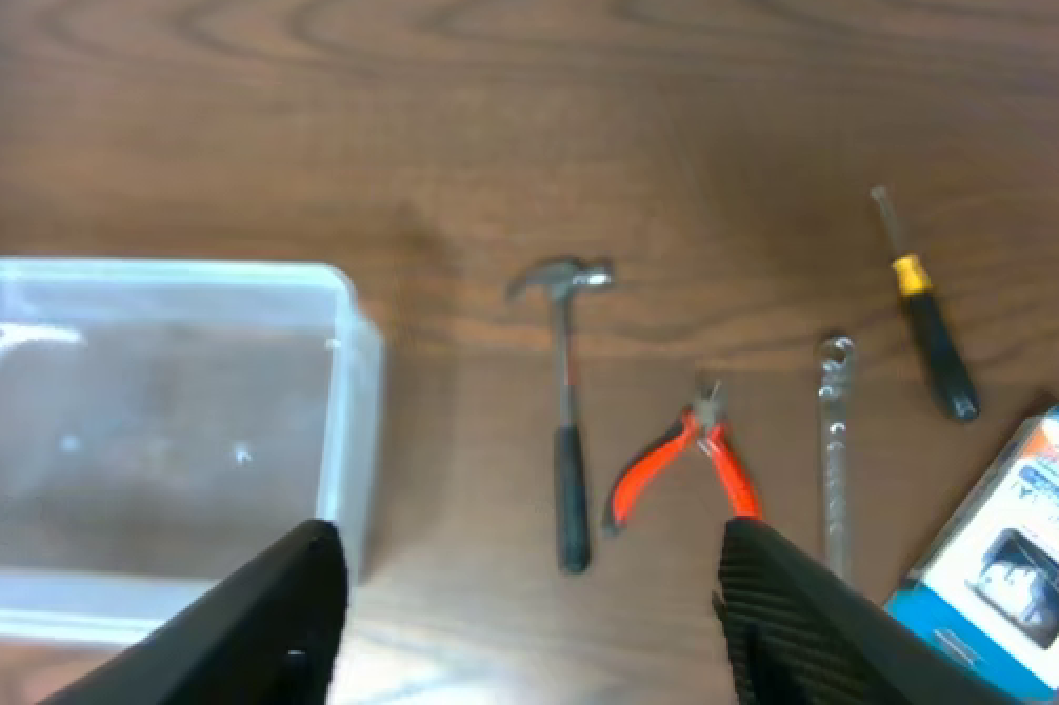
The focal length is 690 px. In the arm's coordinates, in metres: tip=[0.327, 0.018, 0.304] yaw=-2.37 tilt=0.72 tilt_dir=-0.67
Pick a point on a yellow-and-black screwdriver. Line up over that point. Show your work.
Yellow-and-black screwdriver: at (950, 379)
Going straight down, the gripper lands at: (580, 538)
Error right in the picture ≈ 0.210 m
Error up in the picture ≈ 0.087 m
Picture right, in the arm's axes = (cos(yaw), sin(yaw)) = (cos(-2.37), sin(-2.37)) = (-0.717, -0.697)
Picture up, in the arm's axes = (-sin(yaw), cos(yaw)) = (0.697, -0.717)
Move = error right × picture right + error up × picture up = 0.210 × (-0.717, -0.697) + 0.087 × (0.697, -0.717) = (-0.090, -0.209) m
Goal = tip + move = (0.327, 0.018) + (-0.090, -0.209) = (0.237, -0.191) m
Length of the move = √((-0.090)² + (-0.209)²) = 0.228 m
Lined up already (within 0.02 m)? 0.228 ≥ 0.02, so no
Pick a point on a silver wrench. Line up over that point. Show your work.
Silver wrench: at (836, 346)
Going straight down, the gripper lands at: (580, 538)
Error right in the picture ≈ 0.155 m
Error up in the picture ≈ 0.111 m
Picture right, in the arm's axes = (cos(yaw), sin(yaw)) = (cos(-2.37), sin(-2.37)) = (-0.717, -0.697)
Picture up, in the arm's axes = (-sin(yaw), cos(yaw)) = (0.697, -0.717)
Move = error right × picture right + error up × picture up = 0.155 × (-0.717, -0.697) + 0.111 × (0.697, -0.717) = (-0.034, -0.188) m
Goal = tip + move = (0.327, 0.018) + (-0.034, -0.188) = (0.293, -0.170) m
Length of the move = √((-0.034)² + (-0.188)²) = 0.191 m
Lined up already (within 0.02 m)? 0.191 ≥ 0.02, so no
